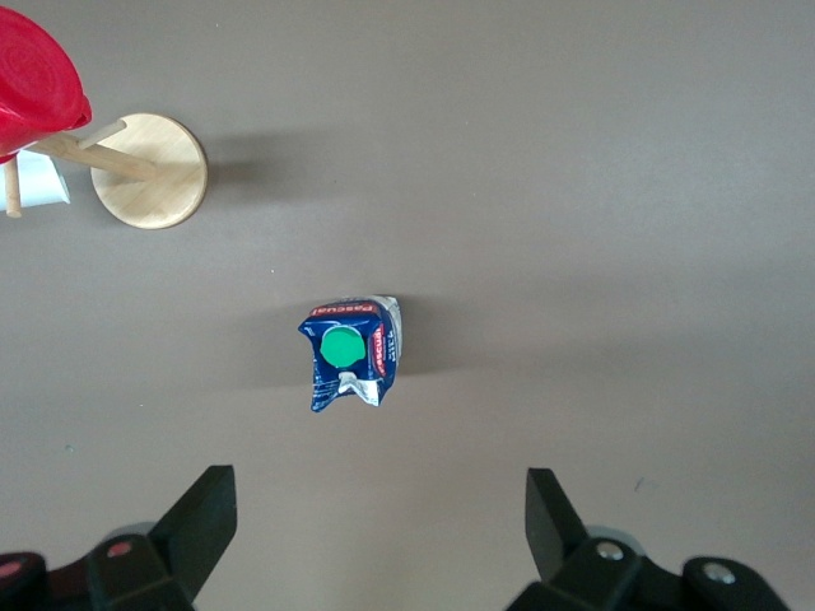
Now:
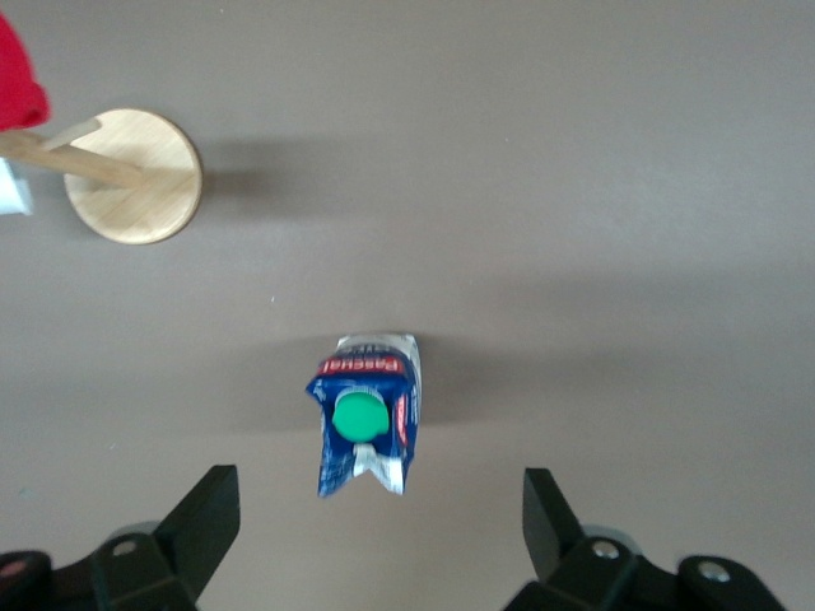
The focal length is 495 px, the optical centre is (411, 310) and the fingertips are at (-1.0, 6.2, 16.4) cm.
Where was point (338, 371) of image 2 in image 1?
[324, 313]
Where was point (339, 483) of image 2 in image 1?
[328, 400]
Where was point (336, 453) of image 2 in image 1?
[325, 377]
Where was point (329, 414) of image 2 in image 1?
[317, 346]
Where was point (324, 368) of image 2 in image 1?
[313, 312]
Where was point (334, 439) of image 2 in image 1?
[322, 366]
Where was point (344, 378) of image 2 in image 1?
[329, 319]
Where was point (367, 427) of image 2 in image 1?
[348, 354]
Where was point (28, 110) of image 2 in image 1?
[79, 114]
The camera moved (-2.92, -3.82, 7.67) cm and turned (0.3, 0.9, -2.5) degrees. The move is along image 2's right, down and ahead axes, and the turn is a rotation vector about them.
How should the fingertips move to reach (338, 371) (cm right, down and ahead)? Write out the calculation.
In image 1: (324, 313)
Lens distortion: small
Corrected for the turn = (324, 313) rotated by (-0.3, -0.9, 2.5) degrees = (316, 312)
Shift in y = 312 - 371 = -59 px
Pixels from centre = 312 - 310 = 2 px
Depth = (focal length * move down - pixels from centre * move ahead) / shift = (495 * (-3.82) - 2 * 7.67) / (-59) = (-1890.9 - 15.34) / (-59) = -1906.24 / (-59) = 32.3 cm
Right of the camera = (x - centre x) * depth / focal length = (338 - 411) * 32.3 / 495 = -4.8 cm
Down from the camera = (y - centre y) * depth / focal length = (371 - 310) * 32.3 / 495 = 4.0 cm
Offset = (right, down, depth) - fingertips = (-4.8, 4.0, 32.3) - (-1.0, 6.2, 16.4) = (-3.8, -2.2, 15.9) cm
Is that point where the fingertips would close? no
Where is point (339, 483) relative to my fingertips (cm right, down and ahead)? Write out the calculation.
In image 1: (328, 400)
Lens distortion: small
Corrected for the turn = (328, 400) rotated by (-0.3, -0.9, 2.5) degrees = (316, 399)
Shift in y = 399 - 483 = -84 px
Pixels from centre = 399 - 310 = 89 px
Depth = (focal length * move down - pixels from centre * move ahead) / shift = (495 * (-3.82) - 89 * 7.67) / (-84) = (-1890.9 - 682.63) / (-84) = -2573.53 / (-84) = 30.6 cm
Right of the camera = (x - centre x) * depth / focal length = (339 - 411) * 30.6 / 495 = -4.5 cm
Down from the camera = (y - centre y) * depth / focal length = (483 - 310) * 30.6 / 495 = 10.7 cm
Offset = (right, down, depth) - fingertips = (-4.5, 10.7, 30.6) - (-1.0, 6.2, 16.4) = (-3.5, 4.5, 14.2) cm
Is that point where the fingertips would close? no
